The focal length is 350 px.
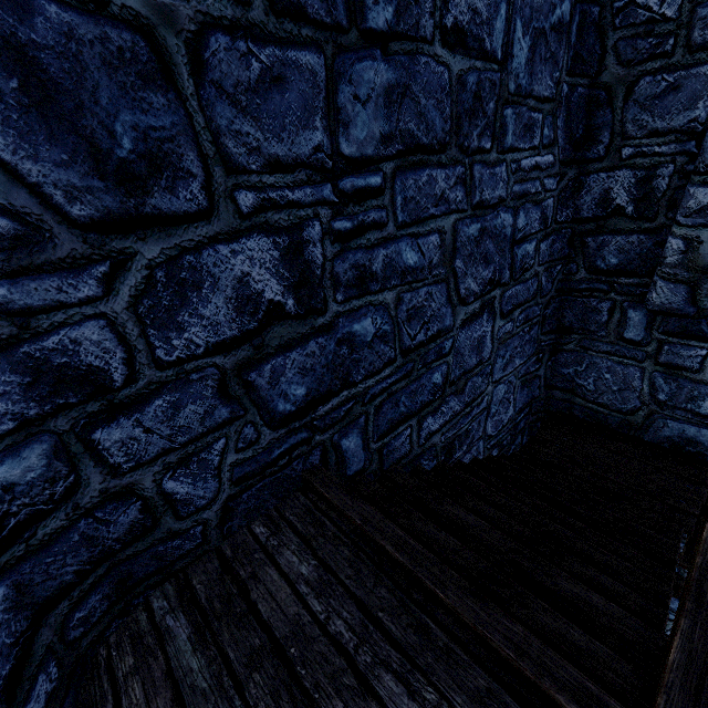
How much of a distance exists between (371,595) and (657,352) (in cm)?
476

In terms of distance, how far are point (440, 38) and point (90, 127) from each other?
2314 mm

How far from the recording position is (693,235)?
362cm

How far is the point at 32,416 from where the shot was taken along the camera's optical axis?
4.83 feet

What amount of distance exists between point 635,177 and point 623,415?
3.09m

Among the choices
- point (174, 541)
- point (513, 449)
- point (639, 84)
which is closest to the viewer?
point (174, 541)

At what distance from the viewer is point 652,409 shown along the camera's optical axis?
4.70 m

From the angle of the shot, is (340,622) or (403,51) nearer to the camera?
(340,622)

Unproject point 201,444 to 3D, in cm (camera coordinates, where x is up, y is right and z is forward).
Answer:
(-51, -86, 201)

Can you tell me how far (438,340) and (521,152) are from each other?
2039 millimetres

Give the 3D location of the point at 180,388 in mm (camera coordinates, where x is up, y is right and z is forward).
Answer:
(-182, -905, 1850)

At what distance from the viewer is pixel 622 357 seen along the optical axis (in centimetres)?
474

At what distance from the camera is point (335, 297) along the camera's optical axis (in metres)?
2.38

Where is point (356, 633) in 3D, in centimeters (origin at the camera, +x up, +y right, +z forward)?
(-123, 1, 156)

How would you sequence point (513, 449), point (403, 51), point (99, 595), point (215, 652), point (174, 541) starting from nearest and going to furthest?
point (215, 652) < point (99, 595) < point (174, 541) < point (403, 51) < point (513, 449)

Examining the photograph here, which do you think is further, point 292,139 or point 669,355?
point 669,355

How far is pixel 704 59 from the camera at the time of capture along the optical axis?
333 centimetres

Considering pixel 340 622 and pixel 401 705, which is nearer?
pixel 401 705

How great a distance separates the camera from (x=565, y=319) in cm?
502

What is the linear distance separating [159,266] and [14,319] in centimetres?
56

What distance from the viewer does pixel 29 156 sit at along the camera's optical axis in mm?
1275

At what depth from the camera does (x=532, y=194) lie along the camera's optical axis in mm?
3842

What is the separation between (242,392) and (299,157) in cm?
137
